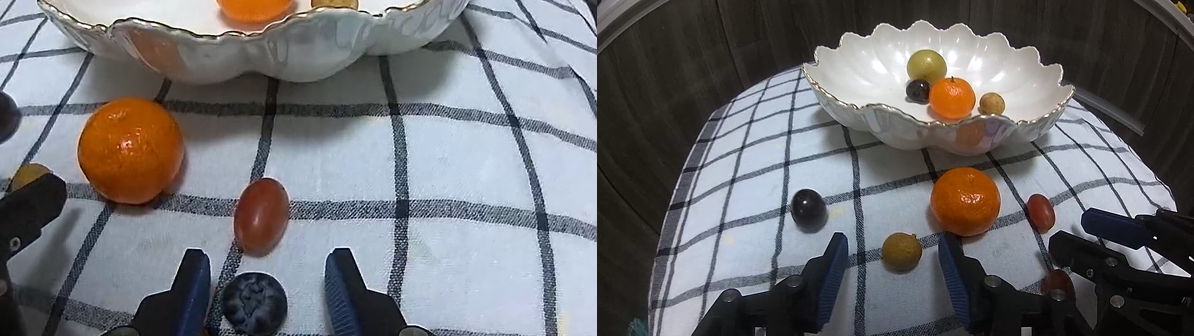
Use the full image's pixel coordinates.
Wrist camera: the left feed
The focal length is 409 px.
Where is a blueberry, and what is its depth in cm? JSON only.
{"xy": [255, 303], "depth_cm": 12.1}
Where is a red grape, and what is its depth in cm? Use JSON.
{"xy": [260, 215], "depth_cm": 14.1}
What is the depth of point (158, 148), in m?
0.150
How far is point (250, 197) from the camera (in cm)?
14.6
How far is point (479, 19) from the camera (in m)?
0.222
